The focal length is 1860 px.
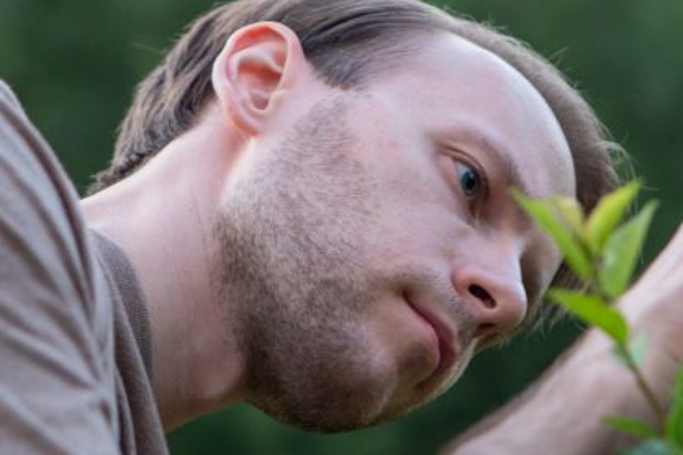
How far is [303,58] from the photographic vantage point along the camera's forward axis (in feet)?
7.48

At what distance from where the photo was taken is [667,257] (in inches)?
49.4

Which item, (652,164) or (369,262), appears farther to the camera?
(652,164)

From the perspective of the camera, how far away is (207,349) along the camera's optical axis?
82.6 inches

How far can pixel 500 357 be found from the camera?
18702mm

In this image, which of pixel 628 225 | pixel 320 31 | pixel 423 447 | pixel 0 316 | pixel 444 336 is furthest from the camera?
pixel 423 447

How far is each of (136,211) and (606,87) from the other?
717 inches

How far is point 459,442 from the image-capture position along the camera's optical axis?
4.38ft

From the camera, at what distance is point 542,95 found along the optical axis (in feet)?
8.08

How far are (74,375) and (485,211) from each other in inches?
28.9

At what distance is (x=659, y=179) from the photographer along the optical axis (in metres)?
19.6

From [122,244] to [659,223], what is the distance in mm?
17526

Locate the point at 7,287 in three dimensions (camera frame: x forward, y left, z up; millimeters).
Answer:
(1347, 237, -42)

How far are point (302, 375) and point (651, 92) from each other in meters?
18.3

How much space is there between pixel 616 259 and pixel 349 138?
0.98m

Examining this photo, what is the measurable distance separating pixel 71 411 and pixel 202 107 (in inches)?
43.5

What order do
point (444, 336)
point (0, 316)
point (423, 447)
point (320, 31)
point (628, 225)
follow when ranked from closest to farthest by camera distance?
point (628, 225) → point (0, 316) → point (444, 336) → point (320, 31) → point (423, 447)

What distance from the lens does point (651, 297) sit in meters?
1.23

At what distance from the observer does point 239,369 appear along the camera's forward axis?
210cm

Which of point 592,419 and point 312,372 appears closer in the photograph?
point 592,419

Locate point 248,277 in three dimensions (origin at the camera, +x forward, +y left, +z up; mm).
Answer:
(2056, 102, -55)

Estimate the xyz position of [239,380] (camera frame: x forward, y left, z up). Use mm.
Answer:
(2125, 114, -173)
